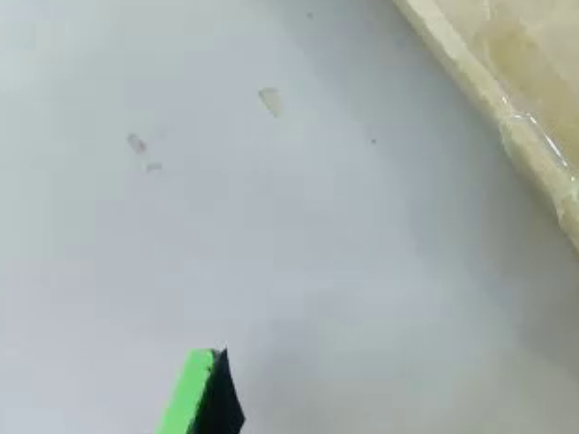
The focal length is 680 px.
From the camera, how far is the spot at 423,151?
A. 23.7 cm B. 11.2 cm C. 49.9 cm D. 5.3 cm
A

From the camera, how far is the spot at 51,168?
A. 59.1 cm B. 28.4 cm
B

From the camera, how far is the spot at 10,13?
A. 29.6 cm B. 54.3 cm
A

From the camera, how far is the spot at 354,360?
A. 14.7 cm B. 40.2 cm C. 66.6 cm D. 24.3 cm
D

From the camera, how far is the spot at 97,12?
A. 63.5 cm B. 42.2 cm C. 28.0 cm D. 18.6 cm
C

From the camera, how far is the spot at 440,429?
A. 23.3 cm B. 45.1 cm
A

